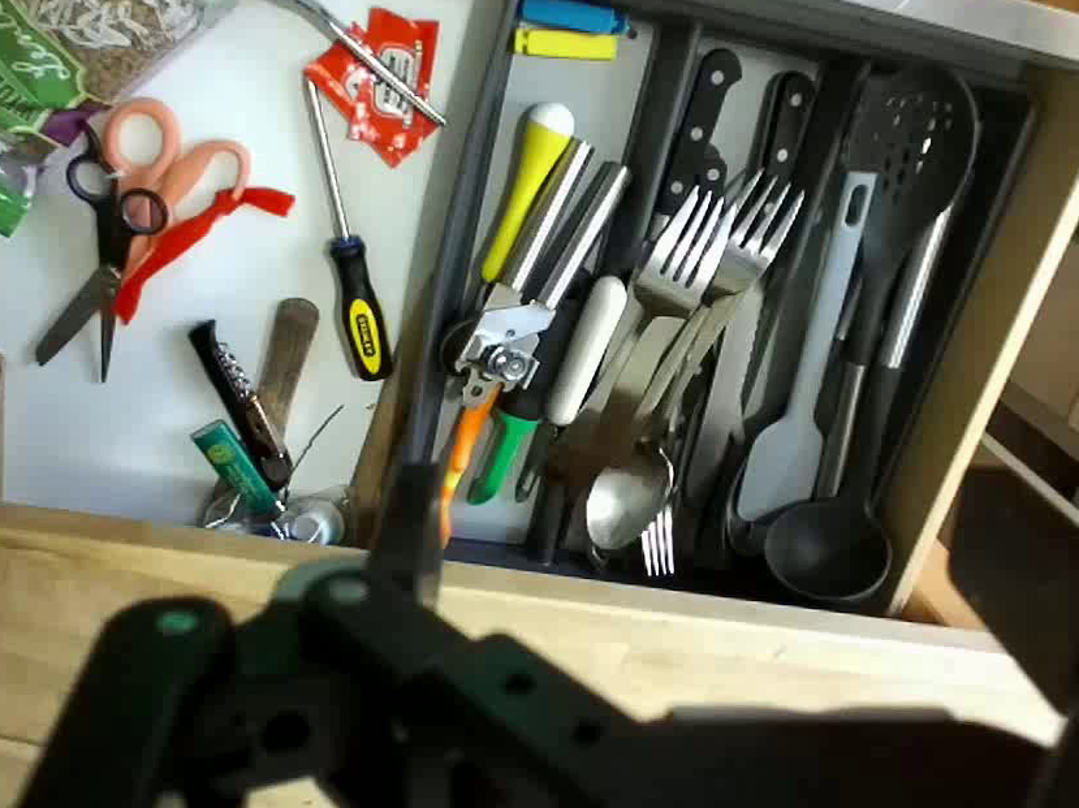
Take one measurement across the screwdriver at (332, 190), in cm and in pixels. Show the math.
Actual size: about 19.0 cm
Edges: (306, 78), (377, 380)
Size in pixels = sqrt((377 - 306)^2 + (380 - 78)^2) = 310 px
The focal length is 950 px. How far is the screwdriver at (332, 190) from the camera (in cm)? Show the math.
Depth = focal length * actual size / size in pixels = 950 * 19.0 / 310 = 58.2 cm
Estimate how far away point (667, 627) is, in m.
0.516
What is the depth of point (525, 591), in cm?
50.6
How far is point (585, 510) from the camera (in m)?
0.678
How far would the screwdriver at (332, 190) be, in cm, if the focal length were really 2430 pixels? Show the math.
Depth = focal length * actual size / size in pixels = 2430 * 19.0 / 310 = 148.9 cm
